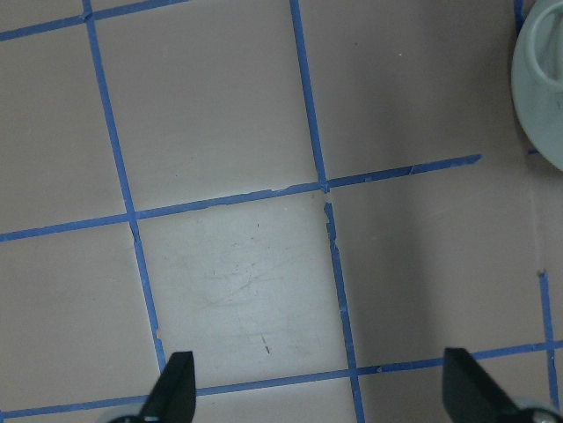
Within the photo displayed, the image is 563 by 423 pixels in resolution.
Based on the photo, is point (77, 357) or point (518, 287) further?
point (77, 357)

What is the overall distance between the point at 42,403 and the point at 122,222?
0.277 meters

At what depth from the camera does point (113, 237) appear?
512 millimetres

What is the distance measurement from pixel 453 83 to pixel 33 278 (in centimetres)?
56.4

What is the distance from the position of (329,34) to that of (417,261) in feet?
0.926

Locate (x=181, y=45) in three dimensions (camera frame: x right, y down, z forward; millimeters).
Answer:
(-123, -190, 472)

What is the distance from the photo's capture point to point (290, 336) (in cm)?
51.7

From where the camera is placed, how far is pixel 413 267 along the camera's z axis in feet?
1.630

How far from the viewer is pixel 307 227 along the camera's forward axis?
1.629ft

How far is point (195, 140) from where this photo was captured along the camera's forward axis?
488 mm

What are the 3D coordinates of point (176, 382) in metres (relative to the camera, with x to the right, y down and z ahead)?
(-0.033, 0.050, 0.120)

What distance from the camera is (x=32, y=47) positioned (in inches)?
18.87

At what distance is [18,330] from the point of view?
536 mm

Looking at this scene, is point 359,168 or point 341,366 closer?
point 359,168

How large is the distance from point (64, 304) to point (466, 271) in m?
0.505

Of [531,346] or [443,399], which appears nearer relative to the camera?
[443,399]

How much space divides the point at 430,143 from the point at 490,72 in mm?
100

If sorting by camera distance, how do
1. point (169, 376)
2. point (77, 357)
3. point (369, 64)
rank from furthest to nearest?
point (77, 357), point (369, 64), point (169, 376)

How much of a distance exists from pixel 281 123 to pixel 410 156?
0.505 ft

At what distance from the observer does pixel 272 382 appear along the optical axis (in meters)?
0.527

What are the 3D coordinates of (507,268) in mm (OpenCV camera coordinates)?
(261, 69, 490)

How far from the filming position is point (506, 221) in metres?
0.483

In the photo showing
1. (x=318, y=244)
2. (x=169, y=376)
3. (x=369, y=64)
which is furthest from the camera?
(x=318, y=244)
